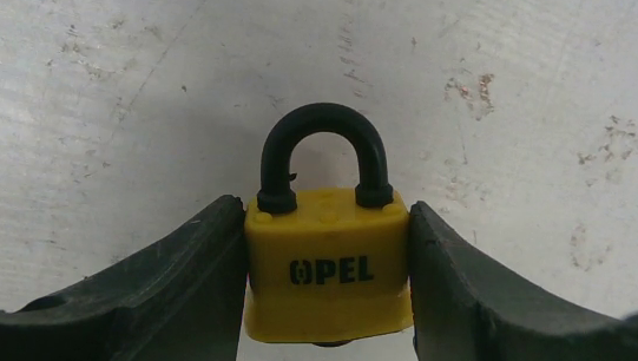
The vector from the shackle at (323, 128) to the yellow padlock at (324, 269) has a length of 0.04 metres.
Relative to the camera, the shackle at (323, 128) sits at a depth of 0.13 metres.
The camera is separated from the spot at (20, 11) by 0.13 metres.
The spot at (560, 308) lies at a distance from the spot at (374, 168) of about 0.07 metres.
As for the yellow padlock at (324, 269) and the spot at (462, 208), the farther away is the spot at (462, 208).
